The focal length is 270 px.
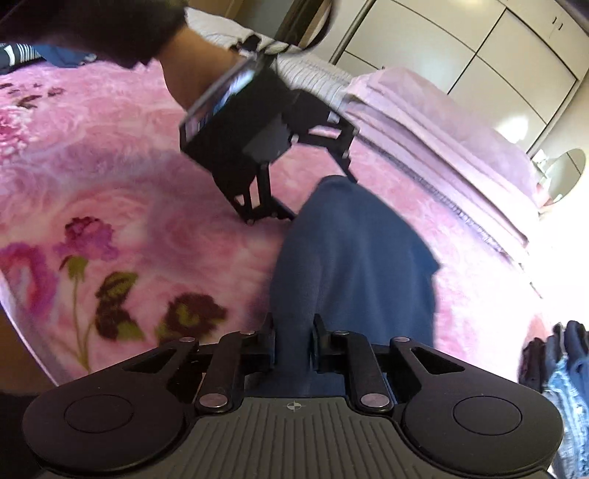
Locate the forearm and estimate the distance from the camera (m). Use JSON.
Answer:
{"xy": [191, 73], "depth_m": 0.184}

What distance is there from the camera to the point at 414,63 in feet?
4.892

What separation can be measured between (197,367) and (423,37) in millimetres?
2258

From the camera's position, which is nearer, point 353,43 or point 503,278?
point 503,278

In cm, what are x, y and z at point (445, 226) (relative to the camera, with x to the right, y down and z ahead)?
(38.9, -5.1, 59.1)

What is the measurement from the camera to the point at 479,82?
52.91 inches

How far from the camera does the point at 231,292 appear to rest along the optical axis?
0.716ft

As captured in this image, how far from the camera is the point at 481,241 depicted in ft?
2.237

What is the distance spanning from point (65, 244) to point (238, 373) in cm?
20.3

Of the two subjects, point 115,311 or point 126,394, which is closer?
point 126,394

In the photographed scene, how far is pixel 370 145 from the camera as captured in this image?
720 millimetres

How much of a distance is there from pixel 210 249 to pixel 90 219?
0.119m

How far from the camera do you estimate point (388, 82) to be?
635 mm

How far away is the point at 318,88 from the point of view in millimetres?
722

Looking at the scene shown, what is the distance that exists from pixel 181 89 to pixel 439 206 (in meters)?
0.712

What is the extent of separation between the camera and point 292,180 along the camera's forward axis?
0.397 m

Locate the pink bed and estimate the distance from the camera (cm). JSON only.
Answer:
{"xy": [110, 155], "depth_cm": 25.5}

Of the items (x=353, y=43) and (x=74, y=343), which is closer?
(x=74, y=343)

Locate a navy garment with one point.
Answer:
(353,258)

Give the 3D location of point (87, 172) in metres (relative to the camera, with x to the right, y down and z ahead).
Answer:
(-0.215, -0.080, 0.224)
